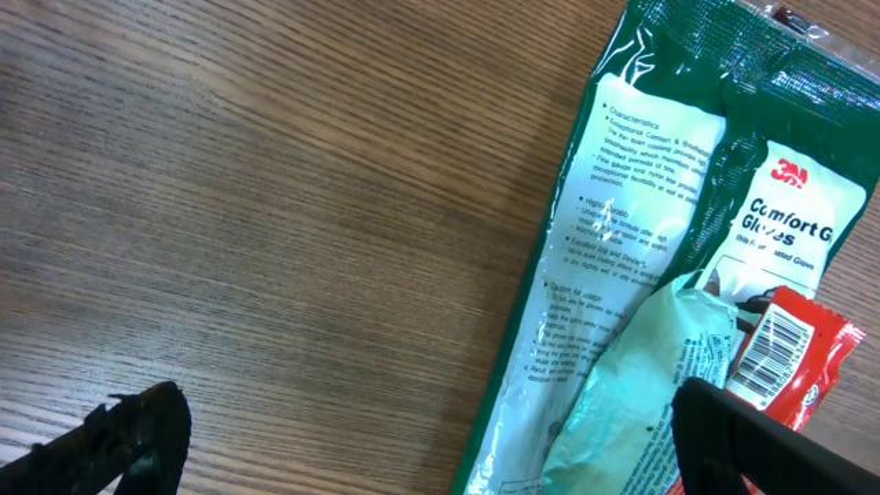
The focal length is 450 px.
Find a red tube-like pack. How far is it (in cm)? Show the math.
Location: (802, 341)
Endpoints: (752, 334), (835, 384)
Apparent size = √((835 − 752)² + (384 − 334)²) = 97 px
Actual size ≈ 3.1 cm
Distance = focal length × actual size ÷ apparent size = 450 × 3.1 ÷ 97 = 14.4 cm
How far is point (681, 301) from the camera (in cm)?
14.4
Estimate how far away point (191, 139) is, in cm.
14.8
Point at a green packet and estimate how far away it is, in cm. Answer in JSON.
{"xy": [719, 171], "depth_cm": 16.7}
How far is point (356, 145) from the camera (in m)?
0.157
